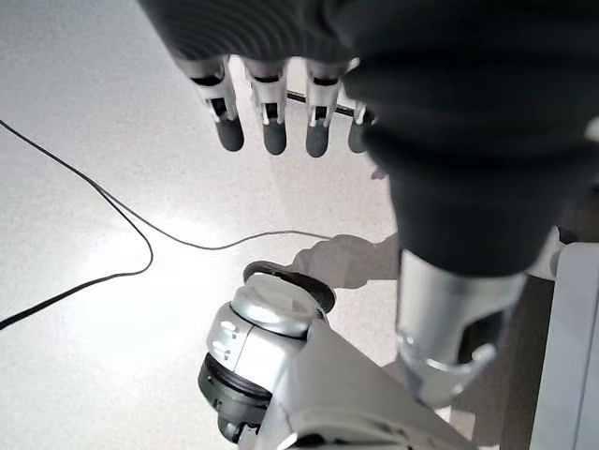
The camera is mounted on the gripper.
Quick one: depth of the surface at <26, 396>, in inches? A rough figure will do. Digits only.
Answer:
21
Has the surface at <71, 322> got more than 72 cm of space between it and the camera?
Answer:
no
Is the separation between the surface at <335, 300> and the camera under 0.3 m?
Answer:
no
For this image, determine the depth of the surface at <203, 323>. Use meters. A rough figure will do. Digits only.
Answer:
0.56
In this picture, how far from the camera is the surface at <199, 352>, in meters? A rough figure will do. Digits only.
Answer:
0.55
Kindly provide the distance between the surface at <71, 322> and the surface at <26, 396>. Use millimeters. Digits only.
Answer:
151
